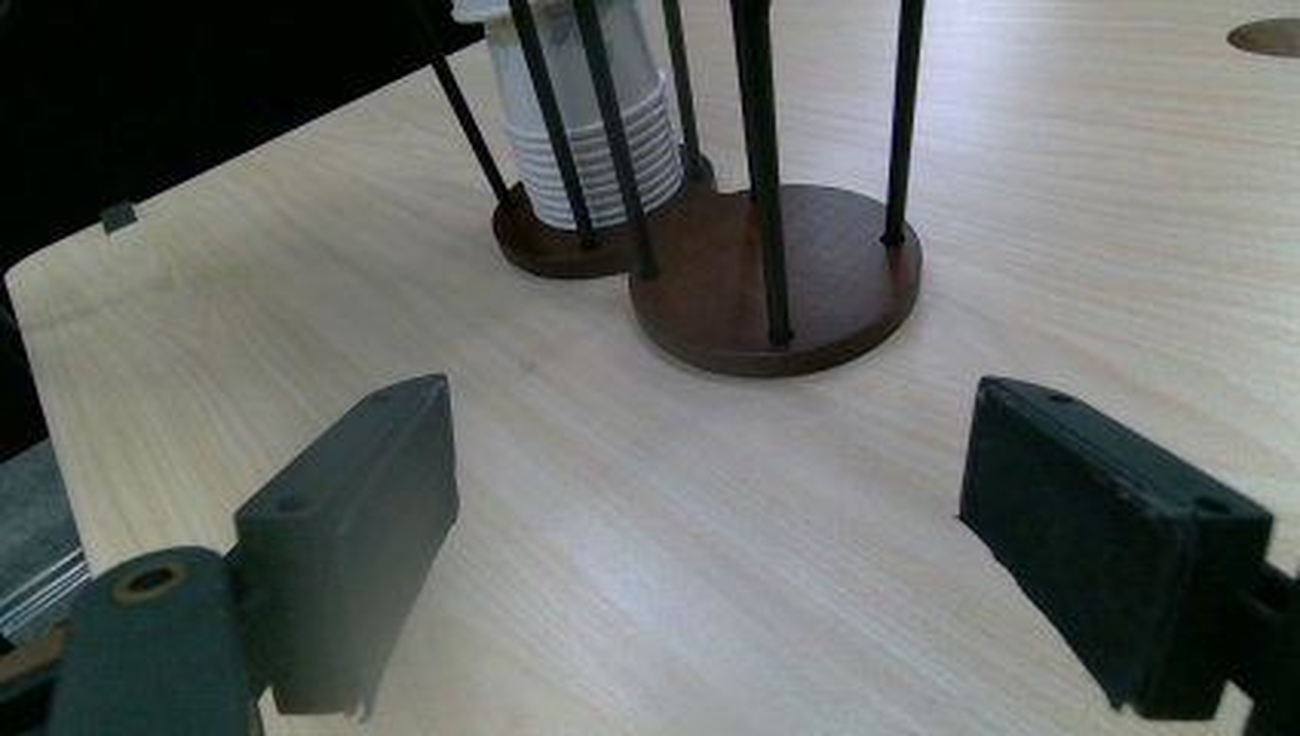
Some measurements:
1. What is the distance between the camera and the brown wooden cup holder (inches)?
7.8 inches
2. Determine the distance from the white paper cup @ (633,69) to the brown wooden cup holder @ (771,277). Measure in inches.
4.6 inches
